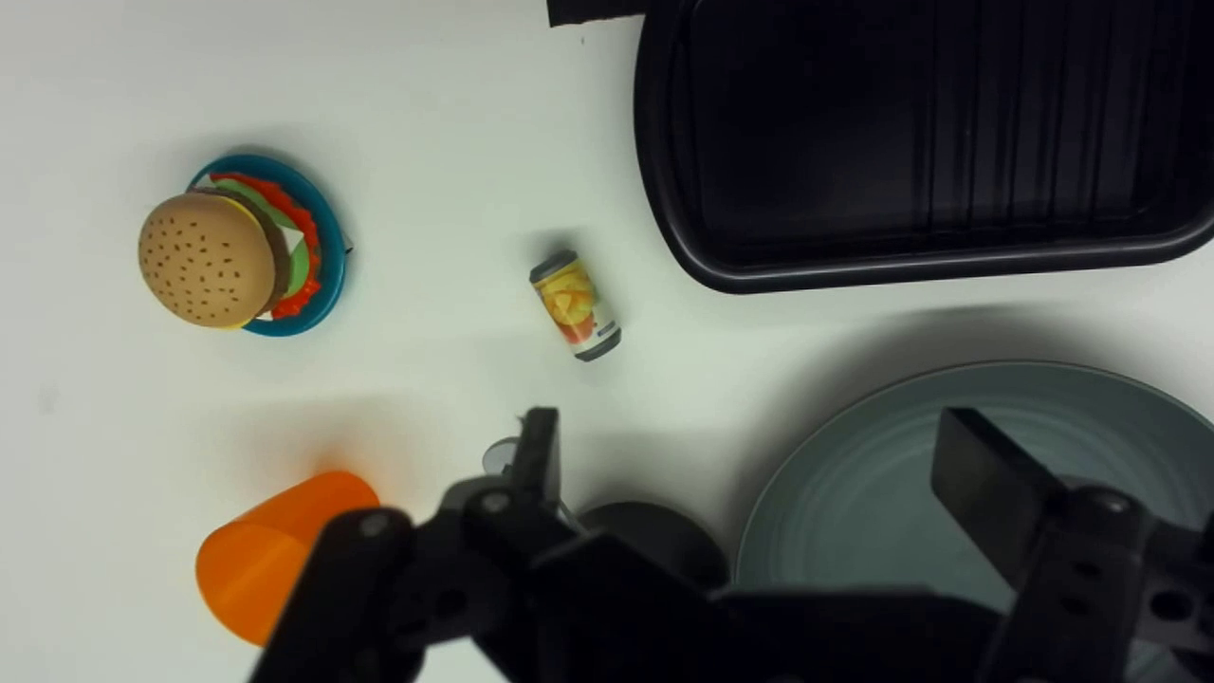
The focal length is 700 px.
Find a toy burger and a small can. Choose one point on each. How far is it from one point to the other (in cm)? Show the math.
Toy burger: pixel (242, 245), depth ~ 32.2 cm
Small can: pixel (583, 319), depth ~ 34.2 cm
Offset in the image plane ~ 16.1 cm
Depth offset = 34.2 - 32.2 = 2.0 cm
Straight-line distance = sqrt(offset in the image plane**2 + depth offset**2) = sqrt(16.1**2 + 2.0**2) = 16.2 cm
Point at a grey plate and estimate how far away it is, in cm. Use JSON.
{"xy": [854, 527], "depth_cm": 37.8}
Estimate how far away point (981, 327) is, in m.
0.341
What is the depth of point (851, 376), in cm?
35.8
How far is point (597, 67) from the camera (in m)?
0.331
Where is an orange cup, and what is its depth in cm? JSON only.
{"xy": [254, 551], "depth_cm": 39.8}
